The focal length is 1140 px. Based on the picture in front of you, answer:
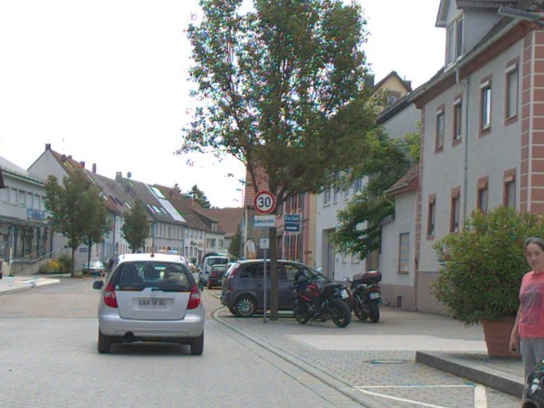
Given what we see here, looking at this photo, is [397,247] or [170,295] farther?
[397,247]

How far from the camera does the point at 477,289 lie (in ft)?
53.5

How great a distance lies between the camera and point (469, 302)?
53.7ft

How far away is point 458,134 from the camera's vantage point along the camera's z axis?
35.4 m

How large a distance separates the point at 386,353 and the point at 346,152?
1255 centimetres

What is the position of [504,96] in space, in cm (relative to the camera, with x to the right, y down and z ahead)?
(604, -265, 3016)

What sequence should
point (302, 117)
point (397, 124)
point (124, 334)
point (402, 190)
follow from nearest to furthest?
point (124, 334) → point (302, 117) → point (402, 190) → point (397, 124)

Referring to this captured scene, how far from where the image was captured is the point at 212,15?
3079cm

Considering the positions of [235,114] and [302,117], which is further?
[235,114]

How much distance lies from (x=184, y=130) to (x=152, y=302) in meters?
13.2

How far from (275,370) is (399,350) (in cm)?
406

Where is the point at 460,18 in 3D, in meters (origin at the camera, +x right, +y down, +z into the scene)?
(5.82, -5.47, 36.06)

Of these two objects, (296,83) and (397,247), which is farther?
(397,247)

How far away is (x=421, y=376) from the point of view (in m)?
14.7

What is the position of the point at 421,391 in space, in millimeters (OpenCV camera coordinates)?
(1704, 2036, 13026)

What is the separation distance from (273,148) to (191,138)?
2.81 m

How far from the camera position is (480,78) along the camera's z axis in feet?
107

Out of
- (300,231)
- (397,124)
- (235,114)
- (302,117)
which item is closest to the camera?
(302,117)

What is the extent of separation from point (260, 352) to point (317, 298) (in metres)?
8.89

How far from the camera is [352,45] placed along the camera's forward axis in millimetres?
30228

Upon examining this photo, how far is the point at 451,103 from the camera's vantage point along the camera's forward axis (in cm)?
3600

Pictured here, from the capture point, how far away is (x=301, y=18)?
2995 centimetres

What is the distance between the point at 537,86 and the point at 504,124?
230 cm
